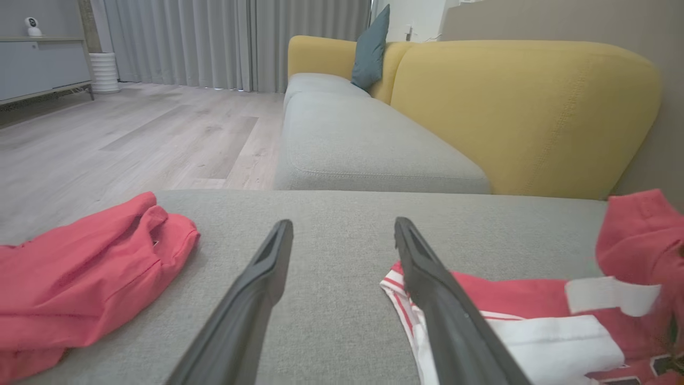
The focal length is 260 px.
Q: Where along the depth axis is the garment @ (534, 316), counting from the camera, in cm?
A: Roughly 21.6 cm from the viewpoint.
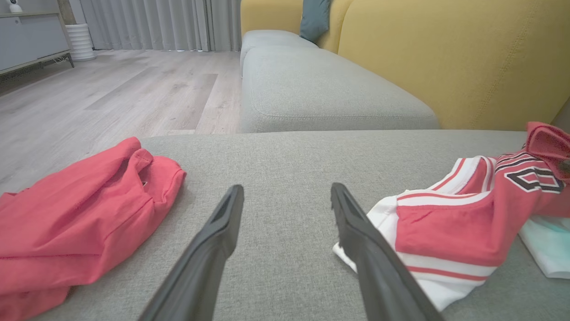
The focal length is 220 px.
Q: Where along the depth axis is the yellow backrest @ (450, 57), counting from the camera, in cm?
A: Roughly 65.1 cm from the viewpoint.
